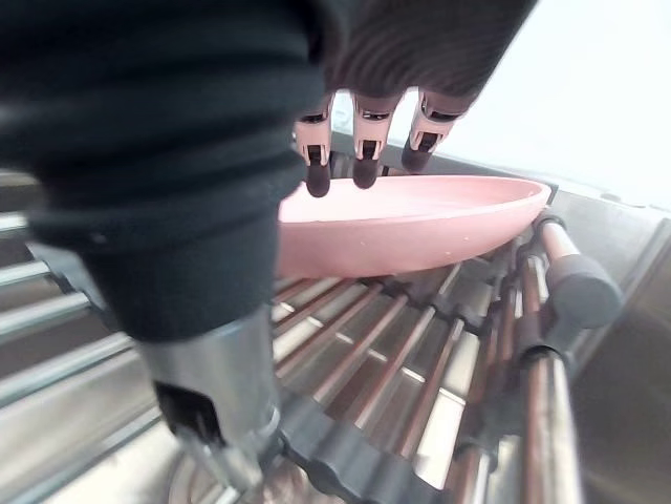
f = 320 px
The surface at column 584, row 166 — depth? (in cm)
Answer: around 32.8 cm
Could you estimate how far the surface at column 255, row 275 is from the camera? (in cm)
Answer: around 6.3 cm
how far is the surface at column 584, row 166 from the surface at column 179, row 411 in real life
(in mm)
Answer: around 417 mm
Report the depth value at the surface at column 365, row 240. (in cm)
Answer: around 11.2 cm
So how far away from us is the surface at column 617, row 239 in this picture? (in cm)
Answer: around 32.5 cm
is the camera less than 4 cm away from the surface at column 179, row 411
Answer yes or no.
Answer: no
